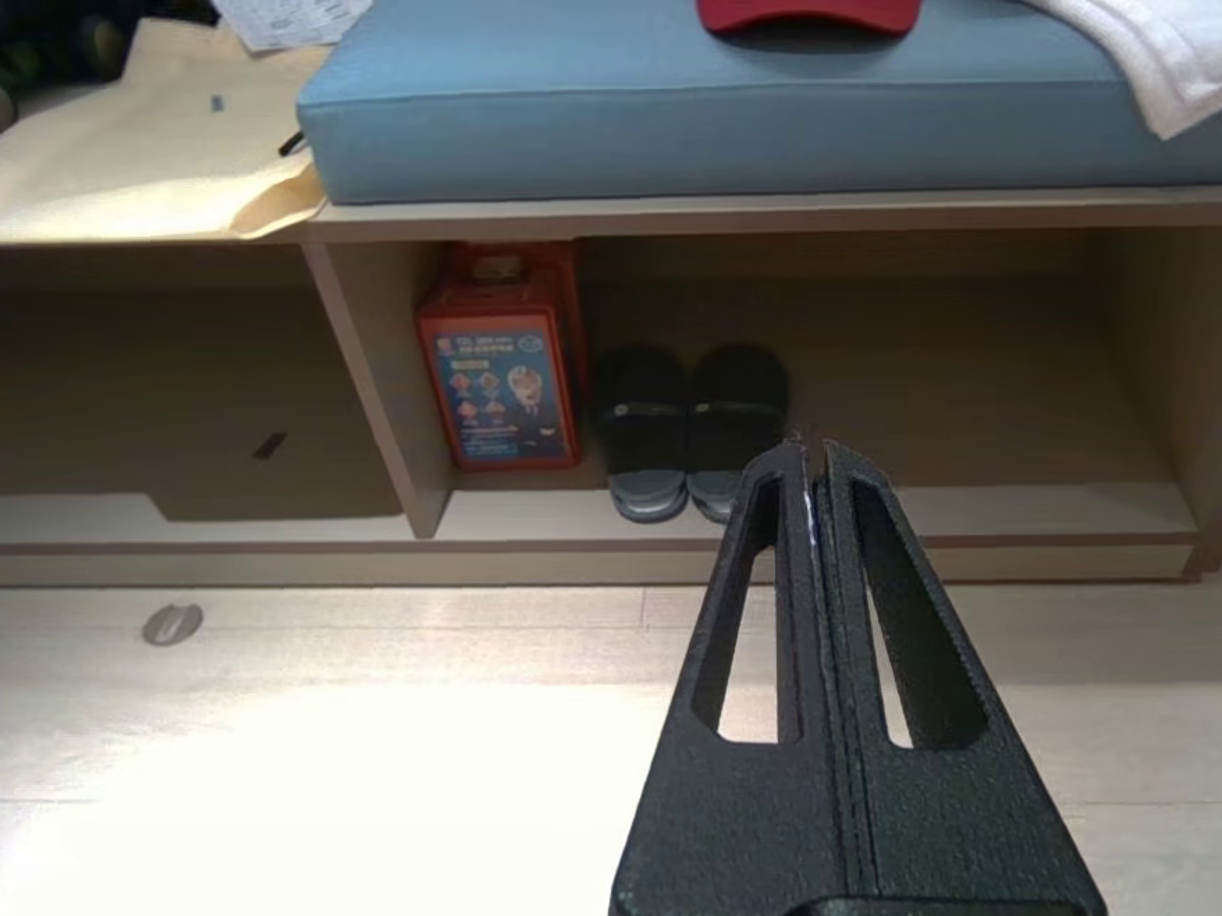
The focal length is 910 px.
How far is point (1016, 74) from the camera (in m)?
0.641
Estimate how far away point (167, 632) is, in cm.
94.7
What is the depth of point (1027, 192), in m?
0.682
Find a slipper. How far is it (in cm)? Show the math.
Position in the image: (639, 373)
Opposite edges: (599, 437), (687, 430)
Apparent span = sqrt((687 - 599)**2 + (437 - 430)**2) = 88 px
True span ~ 9.5 cm
Distance = focal length * true span / apparent span = 910 * 9.5 / 88 = 98.2 cm
